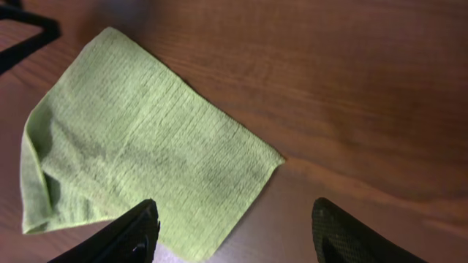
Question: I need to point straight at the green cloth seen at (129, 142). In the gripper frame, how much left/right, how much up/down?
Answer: 12.3 centimeters to the left, 5.8 centimeters down

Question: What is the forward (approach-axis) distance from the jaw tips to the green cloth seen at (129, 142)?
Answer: 17.7 centimeters

